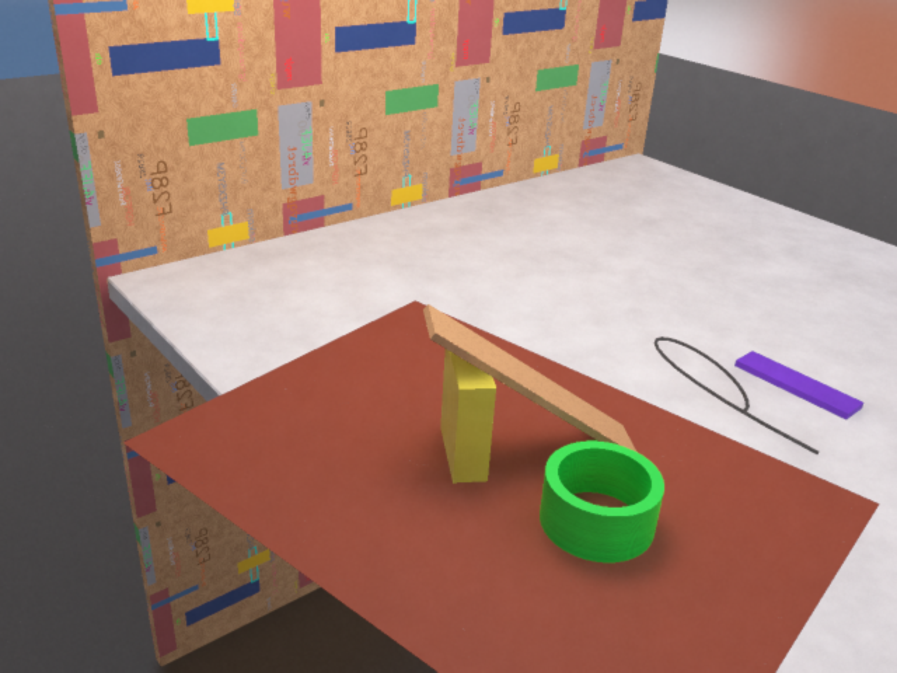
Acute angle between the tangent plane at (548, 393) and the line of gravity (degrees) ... 56
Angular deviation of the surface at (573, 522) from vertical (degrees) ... 0
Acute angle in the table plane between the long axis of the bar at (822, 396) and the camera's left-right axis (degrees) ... 48
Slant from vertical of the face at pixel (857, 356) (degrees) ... 90
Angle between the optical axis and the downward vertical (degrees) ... 60
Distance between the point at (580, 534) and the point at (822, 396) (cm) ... 37.6
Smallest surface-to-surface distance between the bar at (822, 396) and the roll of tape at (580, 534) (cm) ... 27.3
